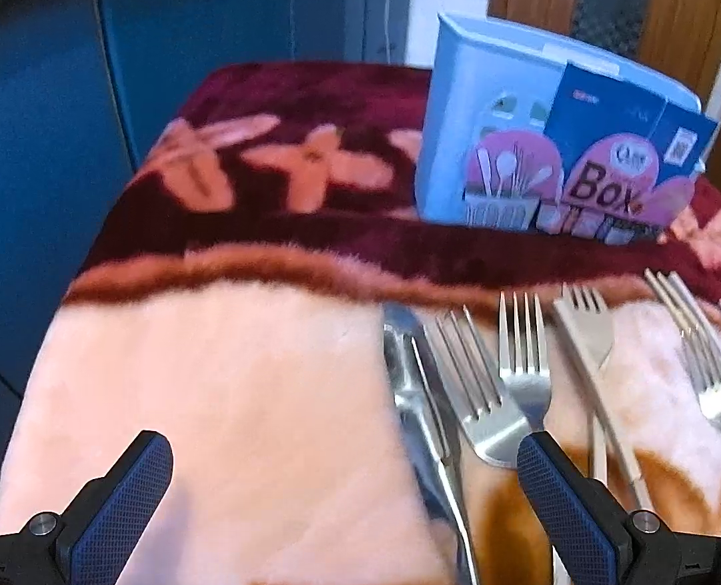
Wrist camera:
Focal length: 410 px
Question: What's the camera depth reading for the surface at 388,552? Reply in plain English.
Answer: Depth: 11.3 cm.

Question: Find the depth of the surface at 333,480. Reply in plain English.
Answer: It's 13.0 cm away.

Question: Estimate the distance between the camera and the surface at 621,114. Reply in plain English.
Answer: 16.4 cm, roughly.

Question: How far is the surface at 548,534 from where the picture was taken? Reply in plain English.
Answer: I'd estimate 8.1 cm.

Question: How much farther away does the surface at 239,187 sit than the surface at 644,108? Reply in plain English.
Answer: 9.5 cm, approximately.

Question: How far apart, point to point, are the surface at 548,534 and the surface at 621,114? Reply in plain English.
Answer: I get 19.2 cm.

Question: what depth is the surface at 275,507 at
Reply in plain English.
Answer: Estimated at 12.2 cm.

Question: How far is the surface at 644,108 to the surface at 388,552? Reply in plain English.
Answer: Estimated: 23.0 cm.

